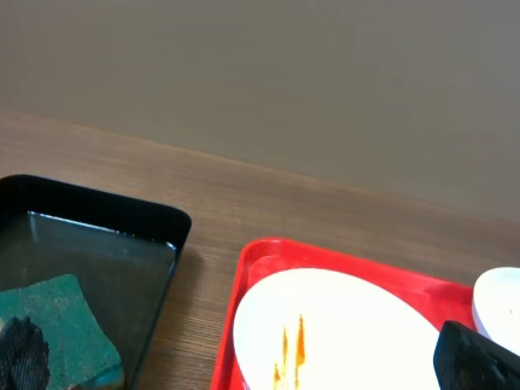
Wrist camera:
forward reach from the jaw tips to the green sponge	0.097 m
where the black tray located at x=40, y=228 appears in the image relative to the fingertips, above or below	above
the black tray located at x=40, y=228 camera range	0.374 m
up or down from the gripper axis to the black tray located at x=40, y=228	down
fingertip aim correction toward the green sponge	left: 0.092 m and down: 0.114 m
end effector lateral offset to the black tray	left: 0.192 m
